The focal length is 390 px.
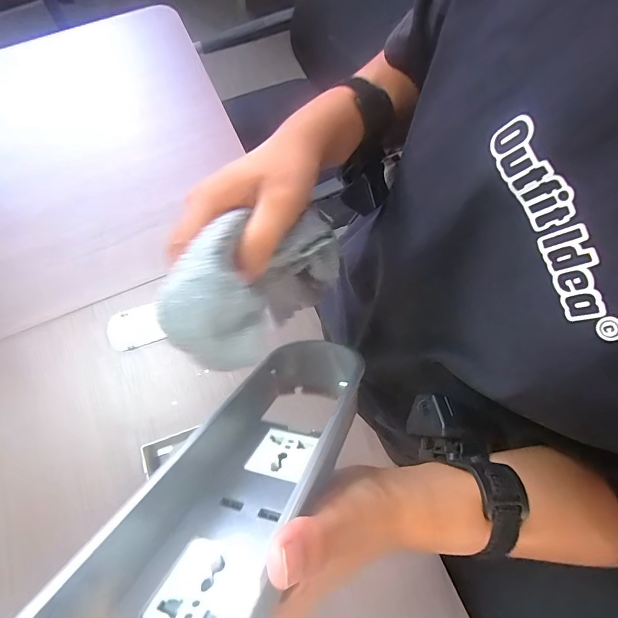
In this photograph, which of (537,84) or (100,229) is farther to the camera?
(100,229)

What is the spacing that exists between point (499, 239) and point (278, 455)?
17.9 centimetres

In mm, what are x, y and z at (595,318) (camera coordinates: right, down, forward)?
(135, 4, 185)

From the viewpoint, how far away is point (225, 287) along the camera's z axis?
8.02 inches

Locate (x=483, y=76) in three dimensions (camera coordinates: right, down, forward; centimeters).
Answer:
(9.4, -12.6, 21.3)

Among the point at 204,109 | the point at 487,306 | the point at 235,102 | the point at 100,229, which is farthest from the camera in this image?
the point at 235,102

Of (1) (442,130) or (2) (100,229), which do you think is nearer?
(1) (442,130)

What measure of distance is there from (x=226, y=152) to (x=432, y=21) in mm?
543

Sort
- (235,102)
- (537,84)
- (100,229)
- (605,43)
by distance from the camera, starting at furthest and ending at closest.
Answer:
(235,102), (100,229), (537,84), (605,43)

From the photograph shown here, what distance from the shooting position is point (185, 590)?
0.543 ft

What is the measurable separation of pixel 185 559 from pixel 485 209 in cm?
23.3

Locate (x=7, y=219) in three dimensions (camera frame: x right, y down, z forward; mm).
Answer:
(-531, -157, 694)

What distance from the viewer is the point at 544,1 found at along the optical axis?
0.183 meters

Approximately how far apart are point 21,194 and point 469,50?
76.1 cm

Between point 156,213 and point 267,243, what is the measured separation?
1.767ft

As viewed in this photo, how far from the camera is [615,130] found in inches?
6.32

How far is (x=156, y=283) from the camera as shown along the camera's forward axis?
648 millimetres

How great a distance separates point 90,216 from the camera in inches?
26.81

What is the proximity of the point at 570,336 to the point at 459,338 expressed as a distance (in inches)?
2.90

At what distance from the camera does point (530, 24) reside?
189 mm

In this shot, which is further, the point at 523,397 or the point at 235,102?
the point at 235,102

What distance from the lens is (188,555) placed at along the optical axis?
0.179 meters

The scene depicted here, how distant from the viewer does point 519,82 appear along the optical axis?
7.64 inches
